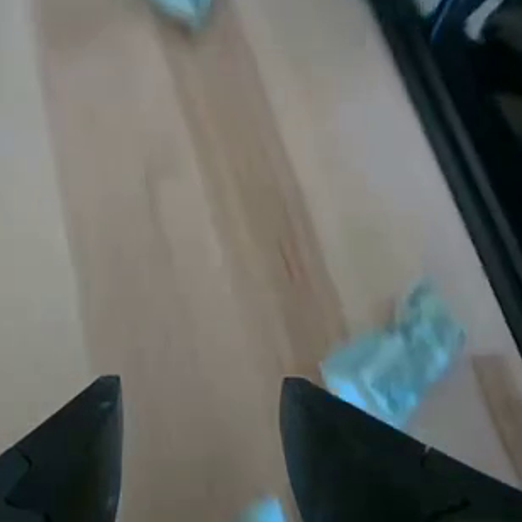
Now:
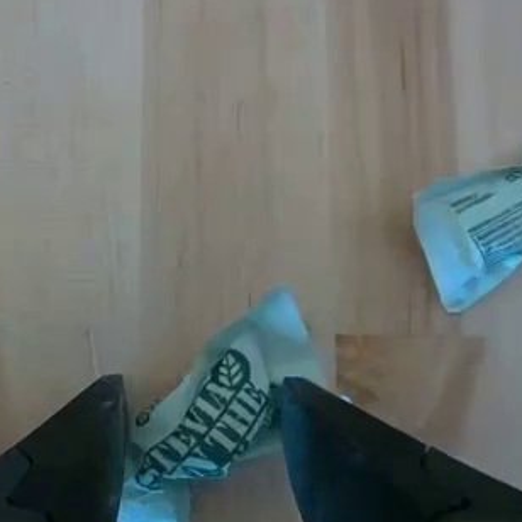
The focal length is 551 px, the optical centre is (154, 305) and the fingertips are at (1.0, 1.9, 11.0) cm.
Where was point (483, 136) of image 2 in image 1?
[360, 302]
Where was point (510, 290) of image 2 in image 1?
[417, 423]
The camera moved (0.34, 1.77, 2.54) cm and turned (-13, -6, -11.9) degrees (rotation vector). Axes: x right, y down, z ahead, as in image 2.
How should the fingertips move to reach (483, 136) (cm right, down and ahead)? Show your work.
Same point in image 1: (360, 302)
Lens distortion: small
Without the rotation = (360, 302) rotated by (13, 6, 11.9) degrees = (442, 225)
Parallax in y = 225 - 136 = 89 px
Pixels from centre = 225 - 305 = -80 px
Depth = (focal length × move down - pixels from centre × move ahead) / parallax = (551 × 1.77 - (-80) × 2.54) / 89 = (975.27 - (-203.2)) / 89 = 1178.47 / 89 = 13.2 cm
Right of the camera ≈ 8.0 cm
Down from the camera ≈ -4.1 cm
From the fingertips = (right, down, depth) - fingertips = (8.0, -4.1, 13.2) - (1.0, 1.9, 11.0) = (7.0, -6.0, 2.2) cm
Would closing now pinch that exact spot? no
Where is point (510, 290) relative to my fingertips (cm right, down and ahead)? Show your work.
Same point in image 1: (417, 423)
Lens distortion: small
Without the rotation = (417, 423) rotated by (13, 6, 11.9) degrees = (463, 358)
Parallax in y = 358 - 290 = 68 px
Pixels from centre = 358 - 305 = 53 px
Depth = (focal length × move down - pixels from centre × move ahead) / parallax = (551 × 1.77 - 53 × 2.54) / 68 = (975.27 - 134.62) / 68 = 840.65 / 68 = 12.4 cm
Right of the camera = (x - centre x) × depth / focal length = (510 - 154) × 12.4 / 551 = 8.0 cm
Down from the camera = (y - centre y) × depth / focal length = (290 - 305) × 12.4 / 551 = -0.3 cm
From the fingertips = (right, down, depth) - fingertips = (8.0, -0.3, 12.4) - (1.0, 1.9, 11.0) = (7.0, -2.2, 1.4) cm
Would closing now pinch that exact spot? no
